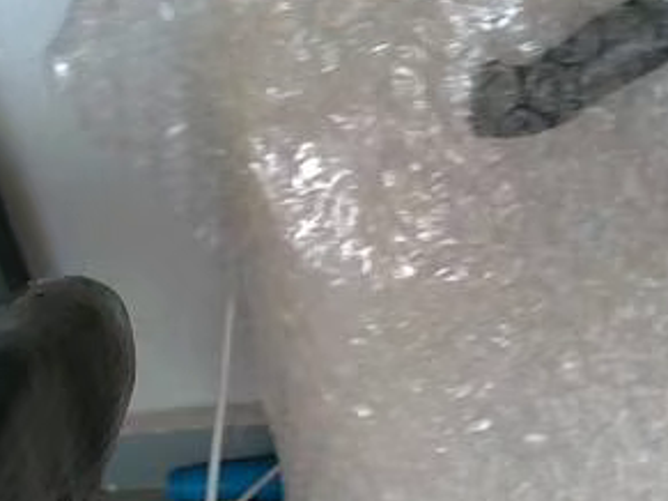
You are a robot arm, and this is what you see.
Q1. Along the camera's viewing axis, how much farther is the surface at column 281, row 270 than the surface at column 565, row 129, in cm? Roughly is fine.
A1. 5

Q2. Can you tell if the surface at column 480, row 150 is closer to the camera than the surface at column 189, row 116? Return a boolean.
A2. true

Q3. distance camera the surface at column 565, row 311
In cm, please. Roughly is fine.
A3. 22

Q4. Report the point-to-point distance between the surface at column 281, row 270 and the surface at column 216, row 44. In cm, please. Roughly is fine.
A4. 6

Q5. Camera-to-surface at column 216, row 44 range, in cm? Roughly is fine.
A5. 22

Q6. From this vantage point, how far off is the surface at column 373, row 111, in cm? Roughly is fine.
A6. 21

